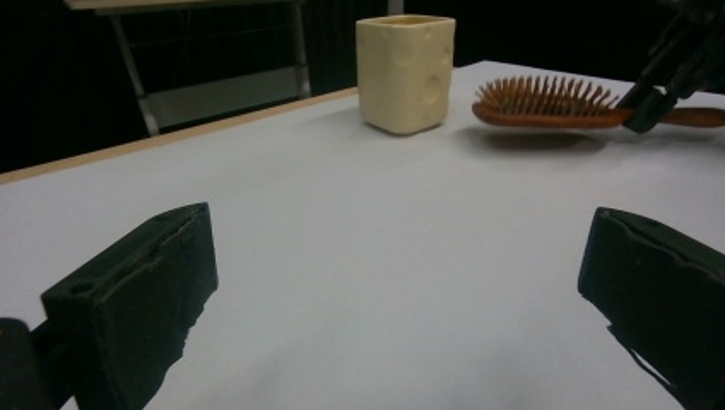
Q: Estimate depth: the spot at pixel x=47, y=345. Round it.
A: 2 inches
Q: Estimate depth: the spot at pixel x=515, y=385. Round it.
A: 6 inches
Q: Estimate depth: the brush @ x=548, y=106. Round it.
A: 15 inches
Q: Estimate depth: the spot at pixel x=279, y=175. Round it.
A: 13 inches
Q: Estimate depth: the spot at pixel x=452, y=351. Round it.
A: 7 inches
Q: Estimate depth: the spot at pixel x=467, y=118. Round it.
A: 18 inches
